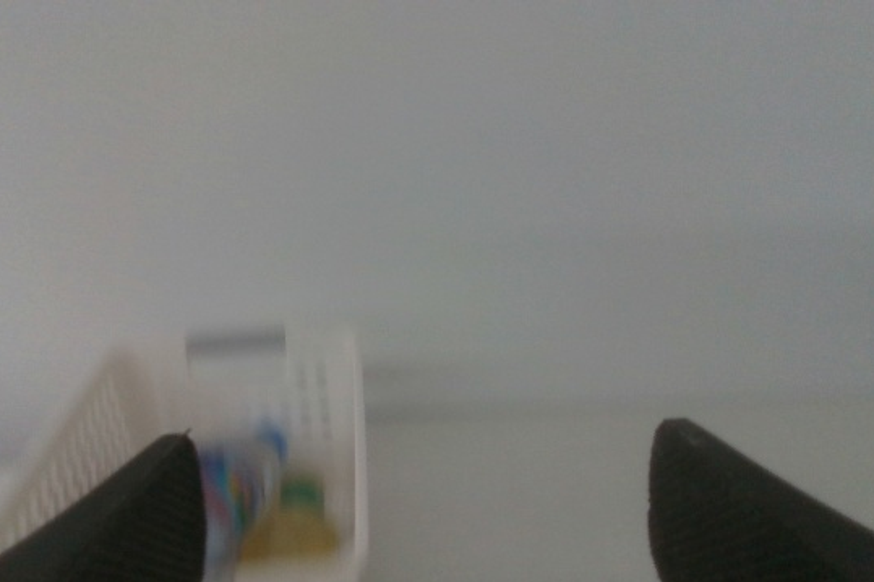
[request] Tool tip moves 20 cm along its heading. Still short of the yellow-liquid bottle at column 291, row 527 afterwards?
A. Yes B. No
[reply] A
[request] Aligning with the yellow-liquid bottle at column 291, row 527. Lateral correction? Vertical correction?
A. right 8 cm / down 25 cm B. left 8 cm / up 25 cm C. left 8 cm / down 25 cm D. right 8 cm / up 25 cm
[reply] C
